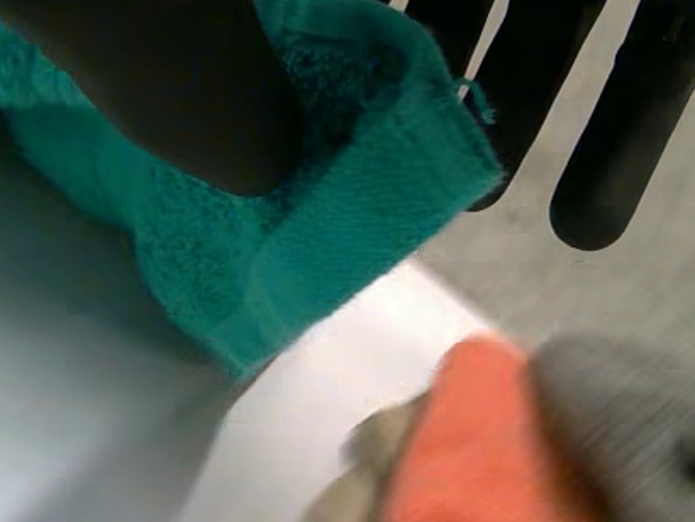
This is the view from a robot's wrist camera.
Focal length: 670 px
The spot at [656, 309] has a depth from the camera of 0.672 m.
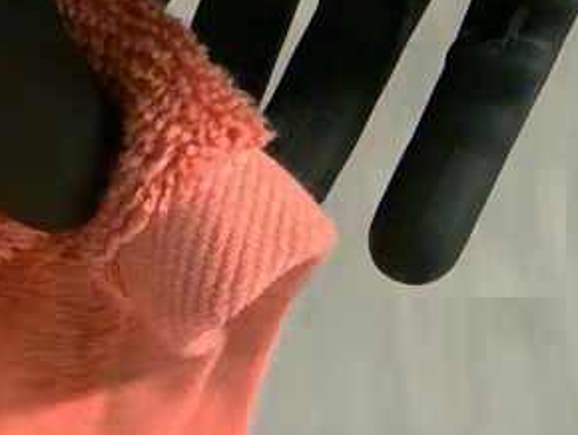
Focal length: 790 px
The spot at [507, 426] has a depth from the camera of 0.543 m.
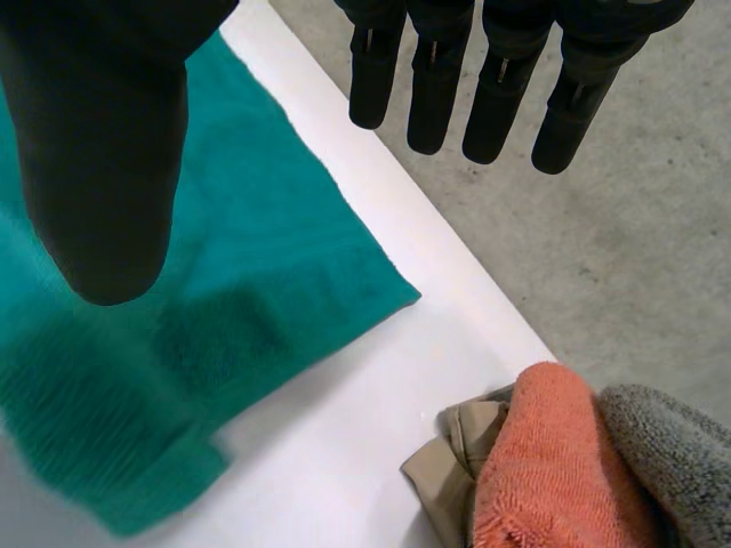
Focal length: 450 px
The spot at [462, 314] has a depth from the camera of 0.506 m.
